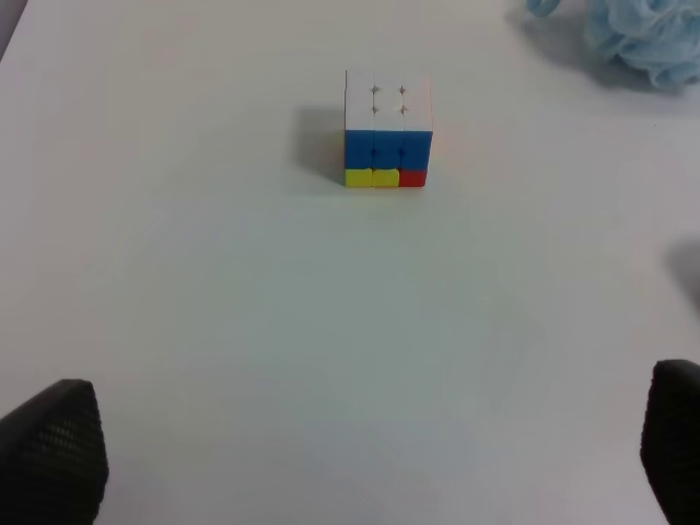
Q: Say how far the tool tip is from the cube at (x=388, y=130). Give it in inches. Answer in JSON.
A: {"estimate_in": 12}
